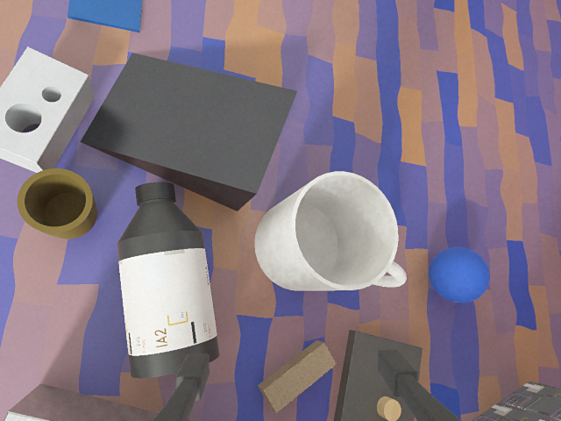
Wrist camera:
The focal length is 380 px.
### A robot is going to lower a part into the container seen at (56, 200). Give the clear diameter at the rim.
37 mm

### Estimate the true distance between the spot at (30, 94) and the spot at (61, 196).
80 mm

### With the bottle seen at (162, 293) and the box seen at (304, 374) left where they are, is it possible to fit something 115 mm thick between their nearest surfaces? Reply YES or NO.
NO

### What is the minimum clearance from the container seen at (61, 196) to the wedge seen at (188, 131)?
38 mm

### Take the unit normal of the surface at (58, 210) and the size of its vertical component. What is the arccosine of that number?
0 degrees

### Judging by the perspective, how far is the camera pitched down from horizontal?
68 degrees

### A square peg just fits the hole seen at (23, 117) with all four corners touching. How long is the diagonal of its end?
23 mm

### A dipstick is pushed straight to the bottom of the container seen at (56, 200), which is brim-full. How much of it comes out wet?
44 mm

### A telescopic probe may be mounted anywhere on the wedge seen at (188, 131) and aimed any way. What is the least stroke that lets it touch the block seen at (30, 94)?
7 mm

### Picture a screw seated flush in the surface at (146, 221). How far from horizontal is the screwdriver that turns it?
49 degrees

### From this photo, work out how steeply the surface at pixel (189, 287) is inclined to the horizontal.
26 degrees

